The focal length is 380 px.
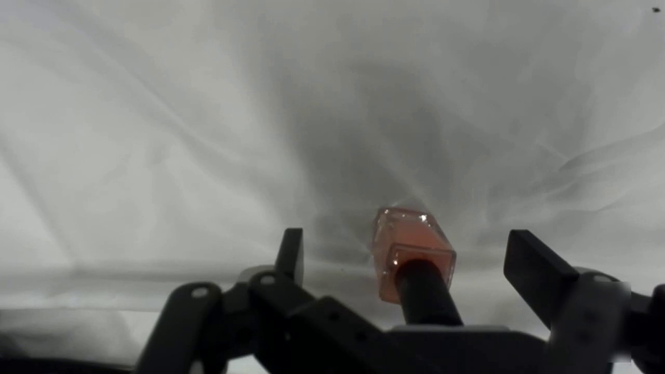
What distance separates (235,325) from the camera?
0.112 meters

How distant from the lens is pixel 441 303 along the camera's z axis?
0.126m

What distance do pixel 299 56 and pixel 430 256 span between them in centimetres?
10.2

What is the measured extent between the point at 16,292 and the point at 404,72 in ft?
0.740

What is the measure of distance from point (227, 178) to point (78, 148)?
7.3cm

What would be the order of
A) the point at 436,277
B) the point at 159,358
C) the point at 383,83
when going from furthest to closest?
the point at 383,83 > the point at 436,277 > the point at 159,358

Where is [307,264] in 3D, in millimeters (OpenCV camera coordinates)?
(-14, 39, 197)

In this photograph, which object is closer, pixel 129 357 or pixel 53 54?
pixel 53 54

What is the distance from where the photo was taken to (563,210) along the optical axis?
0.607ft

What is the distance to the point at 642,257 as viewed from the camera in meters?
0.192

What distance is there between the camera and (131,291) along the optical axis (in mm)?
200

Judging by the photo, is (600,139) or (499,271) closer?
(600,139)

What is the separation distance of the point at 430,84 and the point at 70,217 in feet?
0.619

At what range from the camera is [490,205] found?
18.5 cm

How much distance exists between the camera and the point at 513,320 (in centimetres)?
19.9

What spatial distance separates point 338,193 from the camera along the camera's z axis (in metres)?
0.186

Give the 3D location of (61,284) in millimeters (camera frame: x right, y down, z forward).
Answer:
(-145, 50, 202)

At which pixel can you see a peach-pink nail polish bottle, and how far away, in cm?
(410,233), 16.4 cm
